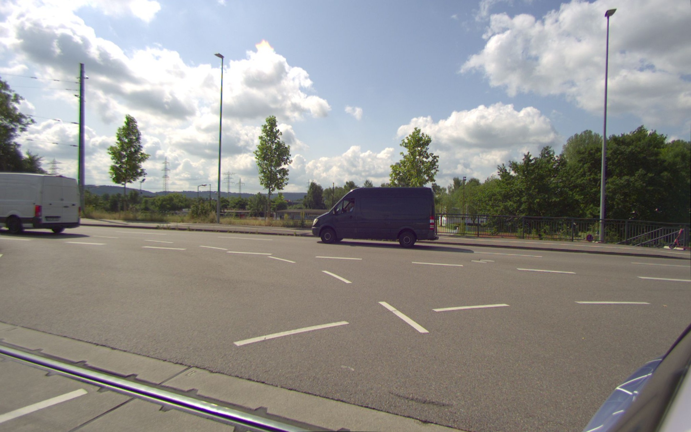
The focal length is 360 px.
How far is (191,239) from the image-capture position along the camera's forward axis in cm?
1576

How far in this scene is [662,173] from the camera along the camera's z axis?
1609 inches

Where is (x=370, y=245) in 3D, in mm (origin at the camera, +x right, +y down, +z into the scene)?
(1330, 1452, 16093)

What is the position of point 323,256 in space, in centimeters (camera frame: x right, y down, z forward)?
(-55, 137, 1149)

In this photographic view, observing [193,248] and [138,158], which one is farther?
[138,158]

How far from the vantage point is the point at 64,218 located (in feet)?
51.1

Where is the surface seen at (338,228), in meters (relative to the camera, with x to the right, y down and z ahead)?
(-0.12, 0.76, 16.84)

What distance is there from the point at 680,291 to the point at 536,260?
4966mm

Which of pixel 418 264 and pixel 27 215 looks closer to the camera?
pixel 418 264

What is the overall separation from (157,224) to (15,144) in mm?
26891

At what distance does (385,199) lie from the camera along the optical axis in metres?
16.0

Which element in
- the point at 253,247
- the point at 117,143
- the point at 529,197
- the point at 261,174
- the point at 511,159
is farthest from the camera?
the point at 511,159

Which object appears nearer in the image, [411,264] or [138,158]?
[411,264]

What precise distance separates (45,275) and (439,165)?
20999mm

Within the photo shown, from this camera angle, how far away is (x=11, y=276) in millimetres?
6933

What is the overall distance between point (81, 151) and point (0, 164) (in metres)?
11.5

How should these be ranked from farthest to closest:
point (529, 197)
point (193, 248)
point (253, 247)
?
point (529, 197) > point (253, 247) > point (193, 248)

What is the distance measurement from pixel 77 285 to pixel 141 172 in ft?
85.2

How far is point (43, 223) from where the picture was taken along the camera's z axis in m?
14.8

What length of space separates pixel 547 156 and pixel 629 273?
4279 cm

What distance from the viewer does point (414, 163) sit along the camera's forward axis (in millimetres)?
24589

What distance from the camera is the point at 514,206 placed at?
46.1 m

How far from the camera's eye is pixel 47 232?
54.5 feet
